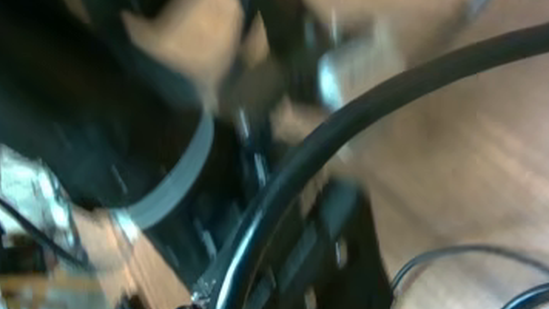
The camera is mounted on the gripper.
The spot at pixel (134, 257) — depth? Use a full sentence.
From the lens, the spot at pixel (134, 257) is about 22.7 in away.
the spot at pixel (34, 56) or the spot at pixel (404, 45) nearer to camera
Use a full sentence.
Of the spot at pixel (34, 56) and the spot at pixel (404, 45), the lower depth value goes to the spot at pixel (34, 56).
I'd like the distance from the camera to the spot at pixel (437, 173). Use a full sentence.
Relative to the camera, the spot at pixel (437, 173) sits at a depth of 13.5 in.
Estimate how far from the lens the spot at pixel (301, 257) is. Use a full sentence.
From where the picture was taken, the spot at pixel (301, 257) is about 6.9 in away.
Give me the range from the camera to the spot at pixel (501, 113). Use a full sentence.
The spot at pixel (501, 113) sits 12.7 in from the camera.
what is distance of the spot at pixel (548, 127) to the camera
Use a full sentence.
The camera depth at the spot at pixel (548, 127) is 11.9 in.
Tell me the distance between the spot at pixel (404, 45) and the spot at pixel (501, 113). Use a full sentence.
A straight line from the spot at pixel (404, 45) to the spot at pixel (501, 113) would be 3.5 in long.
